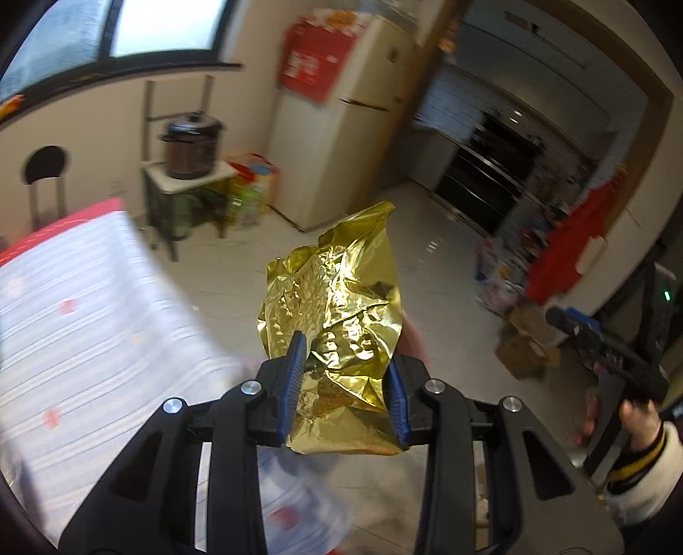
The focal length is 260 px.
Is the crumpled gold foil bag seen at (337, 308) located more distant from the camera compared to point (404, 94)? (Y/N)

N.

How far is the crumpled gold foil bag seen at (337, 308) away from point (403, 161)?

Approximately 271 cm.

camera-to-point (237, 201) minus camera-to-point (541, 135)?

Approximately -82 cm.

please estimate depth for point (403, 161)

Approximately 247 cm.

